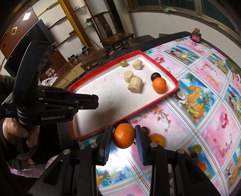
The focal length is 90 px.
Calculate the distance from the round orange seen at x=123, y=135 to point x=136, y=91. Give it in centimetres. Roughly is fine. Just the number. 15
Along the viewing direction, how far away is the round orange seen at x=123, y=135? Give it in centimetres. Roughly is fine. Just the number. 10
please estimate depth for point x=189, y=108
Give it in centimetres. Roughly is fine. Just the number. 18
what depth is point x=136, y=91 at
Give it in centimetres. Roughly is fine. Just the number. 23
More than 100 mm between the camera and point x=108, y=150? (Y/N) N
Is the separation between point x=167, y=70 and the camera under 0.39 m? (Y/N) Y
